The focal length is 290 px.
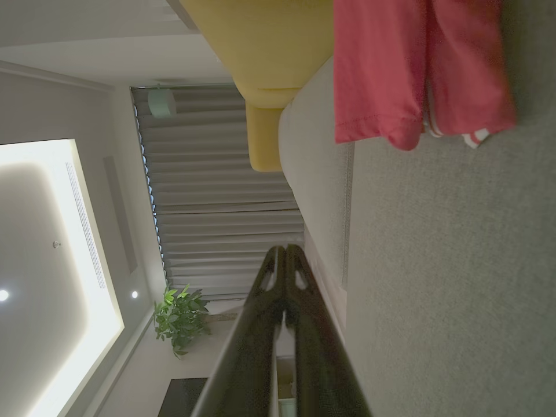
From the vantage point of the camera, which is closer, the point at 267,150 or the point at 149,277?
the point at 267,150

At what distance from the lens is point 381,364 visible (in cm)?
27.0

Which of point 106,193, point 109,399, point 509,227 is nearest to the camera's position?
point 509,227

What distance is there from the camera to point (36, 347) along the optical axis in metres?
2.194

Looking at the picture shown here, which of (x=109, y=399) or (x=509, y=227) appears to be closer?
(x=509, y=227)

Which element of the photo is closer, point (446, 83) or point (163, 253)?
point (446, 83)

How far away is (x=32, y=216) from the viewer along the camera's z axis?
2296 mm

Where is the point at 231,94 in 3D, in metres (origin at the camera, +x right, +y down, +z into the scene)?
(-0.543, -1.325, 3.453)

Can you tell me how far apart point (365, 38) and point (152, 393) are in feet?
11.186

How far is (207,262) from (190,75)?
7.828ft

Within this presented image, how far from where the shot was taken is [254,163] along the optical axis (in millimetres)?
2897

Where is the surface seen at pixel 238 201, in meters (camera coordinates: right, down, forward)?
(-0.522, -0.091, 3.795)

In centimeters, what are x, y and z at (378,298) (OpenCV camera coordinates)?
(10.1, 9.0, 27.8)

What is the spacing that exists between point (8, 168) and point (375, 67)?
2.797 meters

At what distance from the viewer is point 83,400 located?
245.2 cm

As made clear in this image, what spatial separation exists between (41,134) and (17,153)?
0.297 meters

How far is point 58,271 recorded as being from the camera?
8.369 feet

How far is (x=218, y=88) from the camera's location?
11.276 ft

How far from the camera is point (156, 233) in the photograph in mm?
3875

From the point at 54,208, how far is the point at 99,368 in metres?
1.658

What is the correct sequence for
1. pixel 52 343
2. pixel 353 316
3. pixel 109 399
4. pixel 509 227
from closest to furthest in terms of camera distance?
pixel 509 227 < pixel 353 316 < pixel 52 343 < pixel 109 399

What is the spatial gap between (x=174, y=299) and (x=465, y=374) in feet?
12.025

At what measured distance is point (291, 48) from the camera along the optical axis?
71.6cm
